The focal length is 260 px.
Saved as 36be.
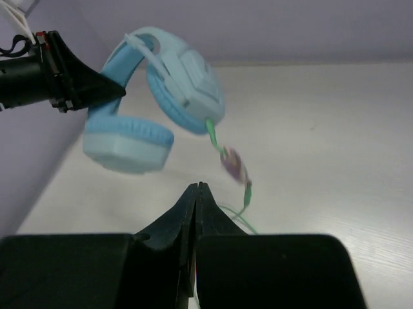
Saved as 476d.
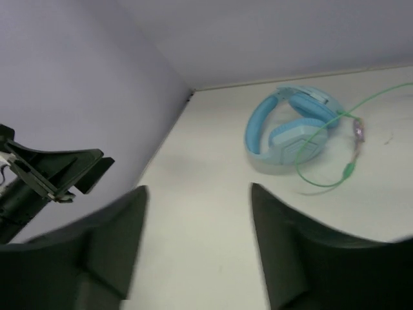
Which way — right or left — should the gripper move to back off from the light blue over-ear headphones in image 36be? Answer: right
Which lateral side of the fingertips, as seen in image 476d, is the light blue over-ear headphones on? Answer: right
